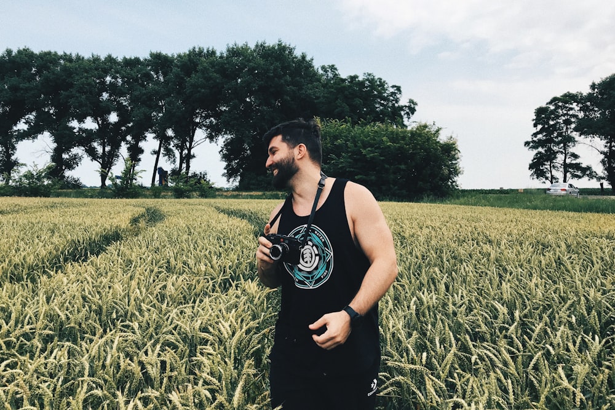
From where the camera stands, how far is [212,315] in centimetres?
261

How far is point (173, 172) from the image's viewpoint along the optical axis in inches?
1704

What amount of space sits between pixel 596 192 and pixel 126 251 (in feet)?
192

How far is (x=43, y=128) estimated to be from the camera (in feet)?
130

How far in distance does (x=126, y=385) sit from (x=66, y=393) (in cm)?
36

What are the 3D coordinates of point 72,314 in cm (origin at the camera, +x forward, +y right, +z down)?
(277, -170, 79)

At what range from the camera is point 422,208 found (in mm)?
13039

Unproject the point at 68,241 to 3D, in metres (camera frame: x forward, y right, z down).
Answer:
(5.41, -3.36, 0.51)

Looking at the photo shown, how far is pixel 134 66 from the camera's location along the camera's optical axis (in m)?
42.2

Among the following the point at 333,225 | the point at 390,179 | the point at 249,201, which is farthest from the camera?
the point at 390,179

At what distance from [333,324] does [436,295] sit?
1.82m

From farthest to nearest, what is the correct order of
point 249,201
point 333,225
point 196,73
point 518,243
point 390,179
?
point 196,73
point 390,179
point 249,201
point 518,243
point 333,225

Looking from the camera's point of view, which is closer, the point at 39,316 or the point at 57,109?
the point at 39,316

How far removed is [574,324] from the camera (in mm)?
2455

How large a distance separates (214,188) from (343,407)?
30085mm

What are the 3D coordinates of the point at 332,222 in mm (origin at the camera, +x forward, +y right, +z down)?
(1792, 116, 80)

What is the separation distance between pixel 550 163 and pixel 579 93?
900cm

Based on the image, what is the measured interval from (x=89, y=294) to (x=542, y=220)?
8.13 m

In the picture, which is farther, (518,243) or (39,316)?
(518,243)

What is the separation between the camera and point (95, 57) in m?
42.4

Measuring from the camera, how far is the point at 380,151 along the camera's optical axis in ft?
81.1

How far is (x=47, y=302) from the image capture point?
10.2 ft

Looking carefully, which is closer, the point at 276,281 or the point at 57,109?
the point at 276,281
